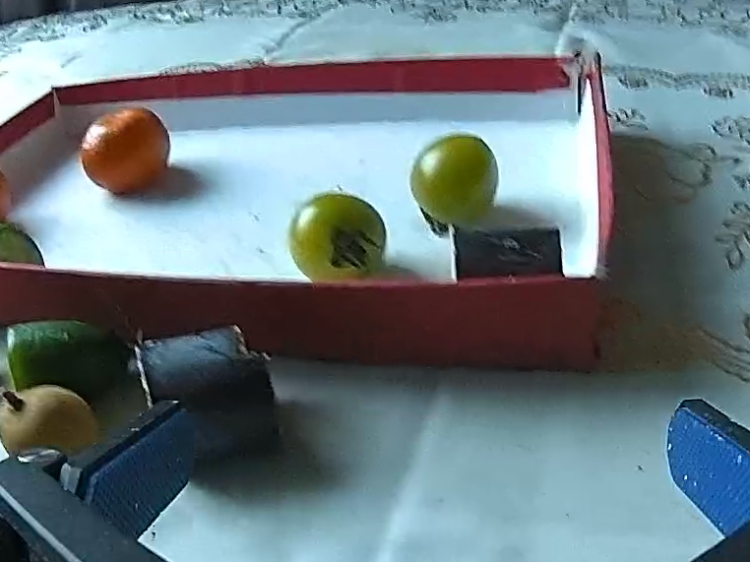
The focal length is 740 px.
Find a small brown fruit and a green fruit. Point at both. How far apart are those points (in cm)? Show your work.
Small brown fruit: pixel (42, 413), depth ~ 18.2 cm
Green fruit: pixel (338, 231), depth ~ 24.9 cm
Gap across the image ~ 9.3 cm
Depth gap = 24.9 - 18.2 = 6.7 cm
Distance = sqrt(gap across the image**2 + depth gap**2) = sqrt(9.3**2 + 6.7**2) = 11.5 cm
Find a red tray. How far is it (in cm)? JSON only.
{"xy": [190, 254], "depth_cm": 29.2}
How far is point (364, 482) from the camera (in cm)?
18.9
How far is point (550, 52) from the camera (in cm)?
48.6
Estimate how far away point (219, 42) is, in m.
0.563
